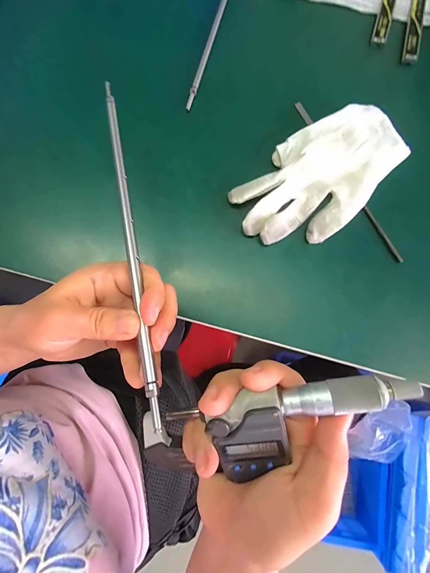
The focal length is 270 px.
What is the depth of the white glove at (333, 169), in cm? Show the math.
Edges: (245, 235), (377, 107)
True size ≈ 18.3 cm
Size in pixels = √((377 - 245)² + (235 - 107)²) = 184 px
Depth = focal length · true size / size in pixels = 270 · 18.3 / 184 = 26.9 cm
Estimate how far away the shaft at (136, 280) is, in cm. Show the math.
Edges: (107, 81), (158, 435)
True size ≈ 25.4 cm
Size in pixels = √((158 - 107)² + (435 - 81)²) = 358 px
Depth = focal length · true size / size in pixels = 270 · 25.4 / 358 = 19.2 cm
